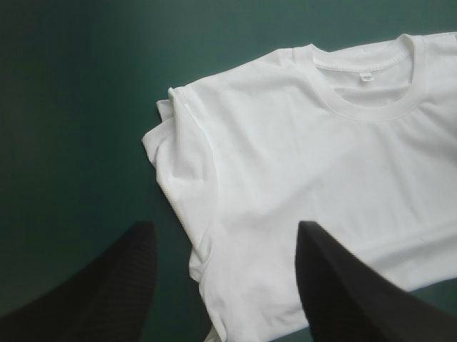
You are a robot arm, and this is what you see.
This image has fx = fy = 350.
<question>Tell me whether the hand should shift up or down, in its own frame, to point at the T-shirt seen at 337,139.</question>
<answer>down</answer>
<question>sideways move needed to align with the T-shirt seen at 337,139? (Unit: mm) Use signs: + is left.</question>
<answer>-144</answer>
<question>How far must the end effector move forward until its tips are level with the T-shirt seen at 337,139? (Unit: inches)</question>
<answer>12.8</answer>
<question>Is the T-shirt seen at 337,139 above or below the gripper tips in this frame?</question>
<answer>above</answer>
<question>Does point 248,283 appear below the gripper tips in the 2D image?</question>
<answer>yes</answer>
